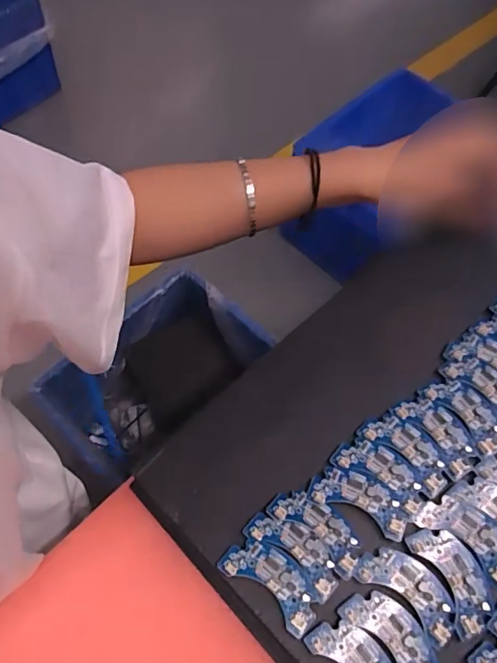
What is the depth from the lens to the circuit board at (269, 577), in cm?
31.1
